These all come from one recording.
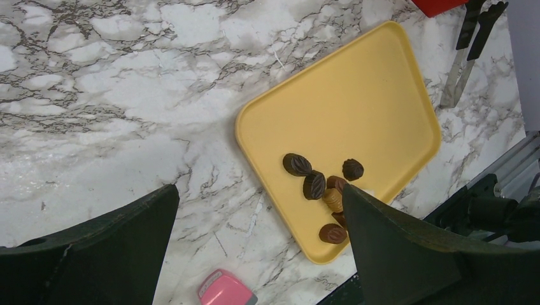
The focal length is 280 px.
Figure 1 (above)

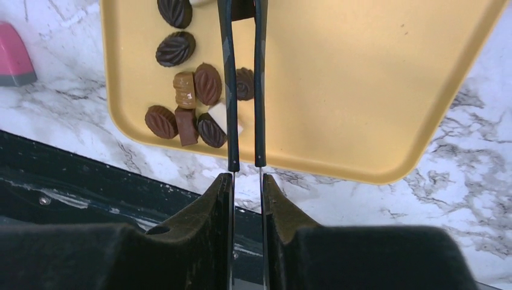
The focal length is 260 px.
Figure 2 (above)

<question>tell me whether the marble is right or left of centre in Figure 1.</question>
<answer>left</answer>
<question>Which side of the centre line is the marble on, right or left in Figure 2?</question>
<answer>right</answer>
